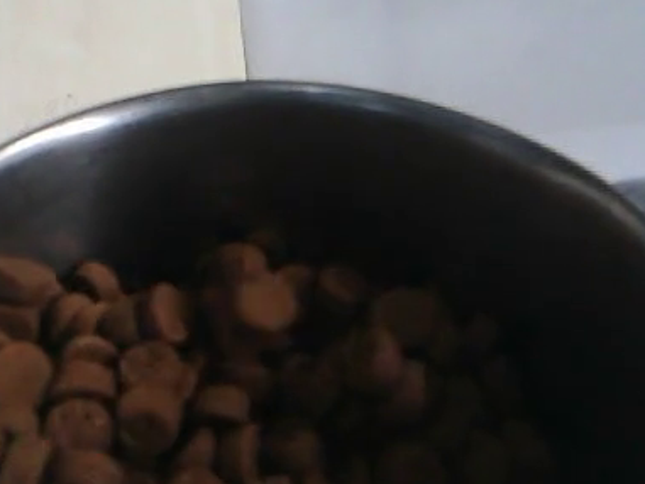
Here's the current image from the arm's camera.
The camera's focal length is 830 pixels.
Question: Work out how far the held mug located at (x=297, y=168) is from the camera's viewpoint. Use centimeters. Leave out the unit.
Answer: 11.1

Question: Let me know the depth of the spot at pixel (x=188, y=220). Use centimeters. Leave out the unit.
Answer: 11.4

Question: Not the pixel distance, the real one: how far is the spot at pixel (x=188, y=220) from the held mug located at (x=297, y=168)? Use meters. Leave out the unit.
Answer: 0.017

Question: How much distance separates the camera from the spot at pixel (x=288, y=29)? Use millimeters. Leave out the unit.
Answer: 518

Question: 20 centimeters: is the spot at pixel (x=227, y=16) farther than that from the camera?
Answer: yes

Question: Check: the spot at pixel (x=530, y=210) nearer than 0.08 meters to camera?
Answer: no

